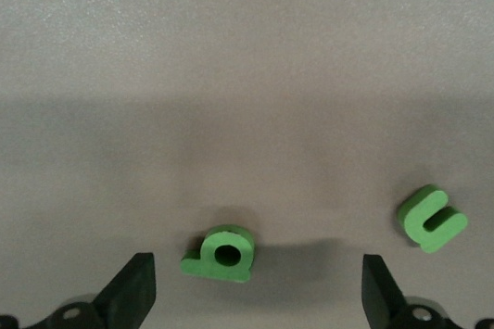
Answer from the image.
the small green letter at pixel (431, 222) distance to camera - 16 centimeters.
